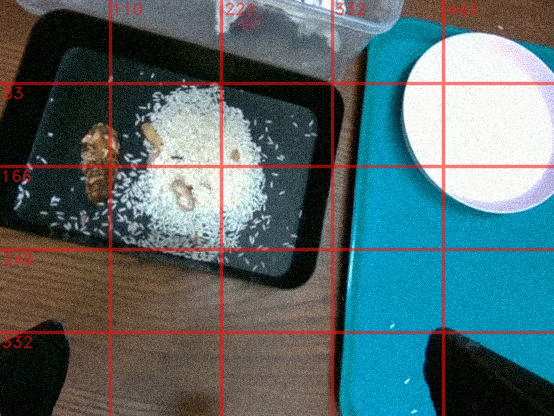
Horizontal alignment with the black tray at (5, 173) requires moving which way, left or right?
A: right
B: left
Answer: B
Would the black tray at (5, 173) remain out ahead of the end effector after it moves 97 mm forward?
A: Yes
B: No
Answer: A
